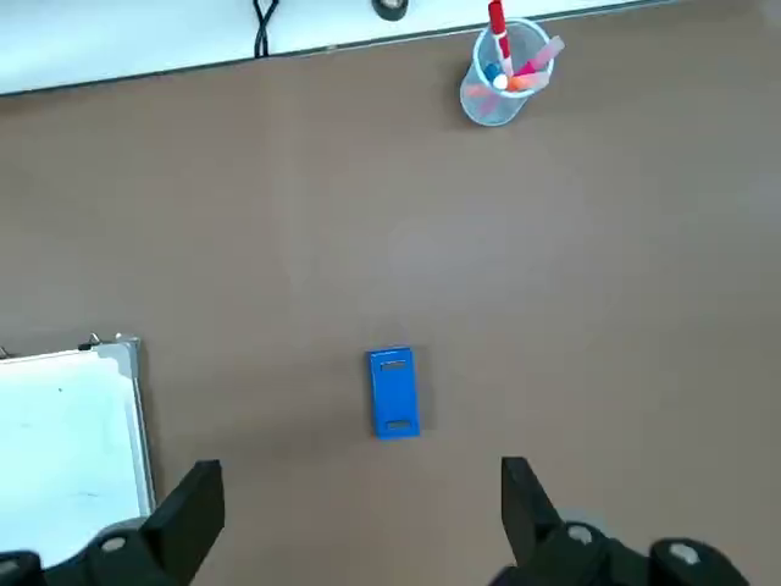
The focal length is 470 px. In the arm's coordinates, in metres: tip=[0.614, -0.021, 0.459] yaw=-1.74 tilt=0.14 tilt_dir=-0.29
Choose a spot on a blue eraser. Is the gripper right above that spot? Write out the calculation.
Blue eraser: pixel (392, 366)
Spot straight below the gripper: (380, 347)
Offset right in the picture ≈ 0.014 m
Offset up in the picture ≈ -0.020 m
Picture right, in the arm's axes = (cos(yaw), sin(yaw)) = (cos(-1.74), sin(-1.74)) = (-0.168, -0.986)
Picture up, in the arm's axes = (-sin(yaw), cos(yaw)) = (0.986, -0.168)
Move = offset right × picture right + offset up × picture up = 0.014 × (-0.168, -0.986) + (-0.020) × (0.986, -0.168) = (-0.022, -0.010) m
Goal = tip + move = (0.614, -0.021) + (-0.022, -0.010) = (0.592, -0.031) m
Distance to move = √((-0.022)² + (-0.010)²) = 0.024 m
Lined up (within 0.02 m)? 0.024 ≥ 0.02, so no
